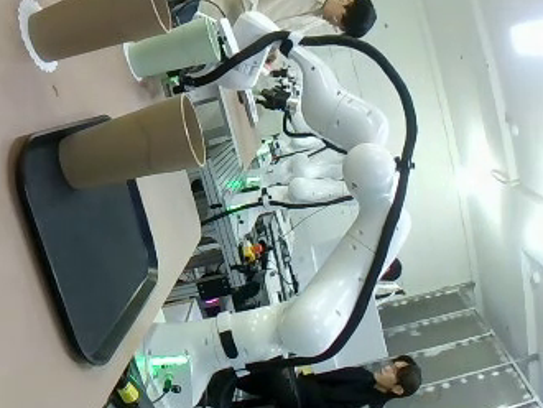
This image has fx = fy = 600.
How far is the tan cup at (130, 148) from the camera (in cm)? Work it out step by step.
True span: about 7.2 cm
Endpoints: (122, 115), (138, 177)
Span in the image = sqrt((138 - 122)^2 + (177 - 115)^2) = 64 px
Distance = focal length * true span / span in the image = 600 * 7.2 / 64 = 67.5 cm
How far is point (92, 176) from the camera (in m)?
0.68
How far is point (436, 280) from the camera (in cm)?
581.2
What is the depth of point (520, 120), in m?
3.84
